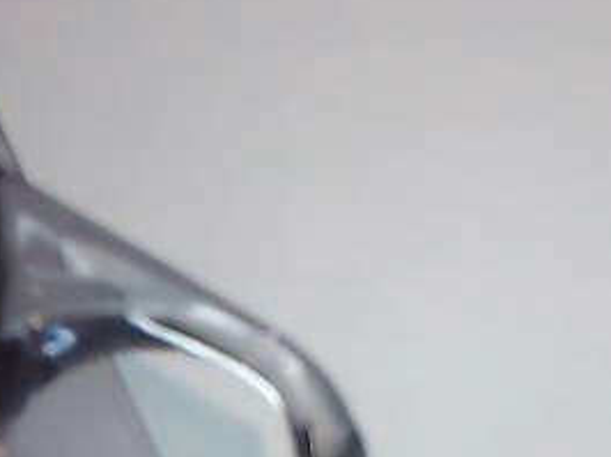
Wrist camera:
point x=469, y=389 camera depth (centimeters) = 18.5
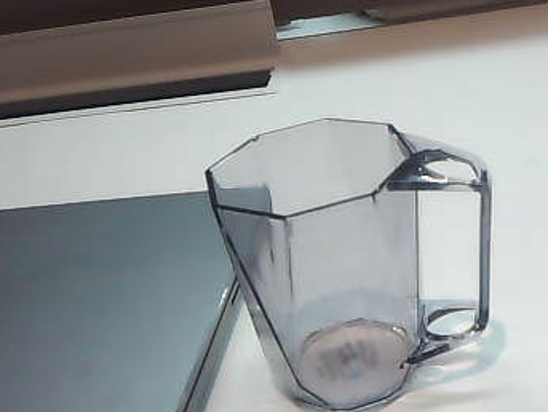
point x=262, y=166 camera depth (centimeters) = 30.2
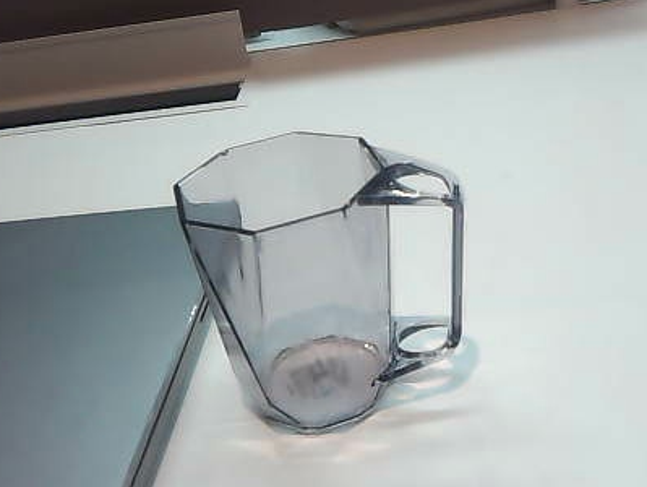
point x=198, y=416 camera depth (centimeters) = 32.1
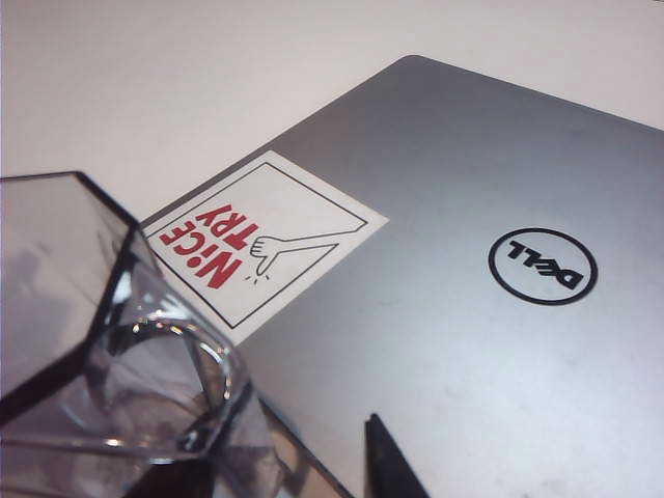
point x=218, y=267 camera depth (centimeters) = 21.0
